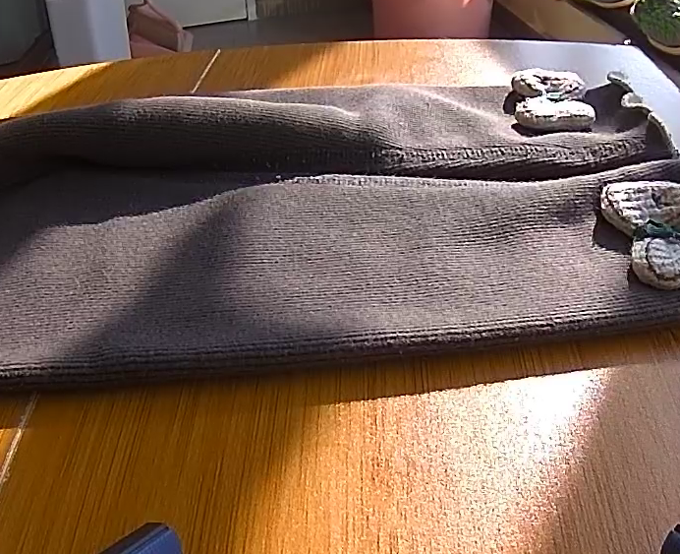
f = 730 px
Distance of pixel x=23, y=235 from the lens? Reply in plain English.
The depth of pixel x=23, y=235 is 261 millimetres.
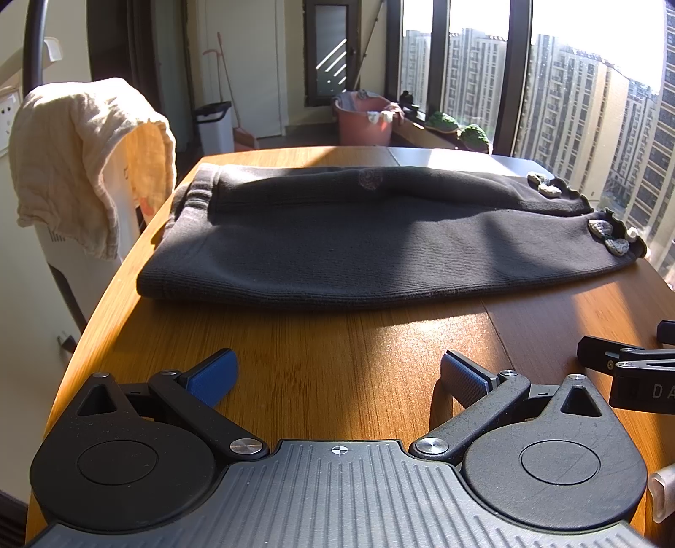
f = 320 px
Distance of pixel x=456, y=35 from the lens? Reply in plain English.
The depth of pixel x=456, y=35 is 1345 millimetres.
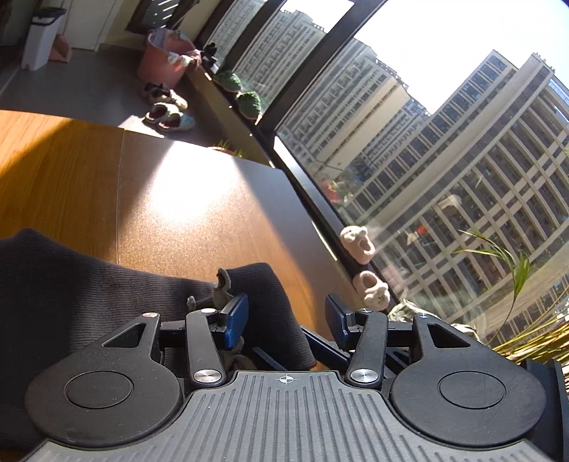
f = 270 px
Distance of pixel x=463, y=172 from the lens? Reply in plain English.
The depth of pixel x=463, y=172 is 886 millimetres.
